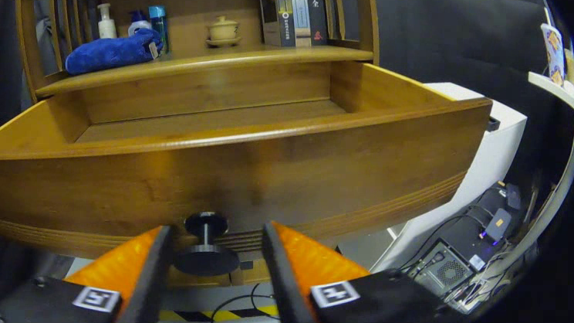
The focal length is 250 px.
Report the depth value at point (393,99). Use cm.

about 31.8 centimetres

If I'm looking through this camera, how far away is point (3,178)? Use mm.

about 100 millimetres

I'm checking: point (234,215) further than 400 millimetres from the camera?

no

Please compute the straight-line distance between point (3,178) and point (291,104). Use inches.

about 18.4 inches

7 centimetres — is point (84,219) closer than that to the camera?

no

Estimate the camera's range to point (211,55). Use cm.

about 37.8 centimetres

